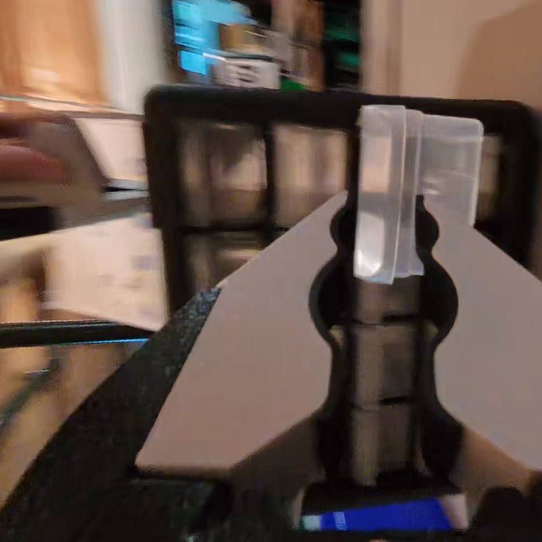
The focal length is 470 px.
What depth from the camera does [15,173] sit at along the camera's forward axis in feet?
0.972

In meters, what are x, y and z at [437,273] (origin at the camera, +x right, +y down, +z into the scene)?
(0.037, 0.001, 0.096)

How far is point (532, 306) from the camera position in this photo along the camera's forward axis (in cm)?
8.2

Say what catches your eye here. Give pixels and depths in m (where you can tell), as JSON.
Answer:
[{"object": "black cabinet", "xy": [516, 147], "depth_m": 0.239}, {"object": "clear drawer", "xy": [416, 171]}]

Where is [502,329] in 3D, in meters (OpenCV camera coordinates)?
(0.043, 0.011, 0.079)

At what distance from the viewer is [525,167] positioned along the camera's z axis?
0.241 meters

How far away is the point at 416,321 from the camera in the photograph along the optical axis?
0.288m

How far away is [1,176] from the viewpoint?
29.4 cm

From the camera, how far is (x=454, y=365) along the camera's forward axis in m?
0.075

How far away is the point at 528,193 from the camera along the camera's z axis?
249mm

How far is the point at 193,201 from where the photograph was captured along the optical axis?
0.845 feet
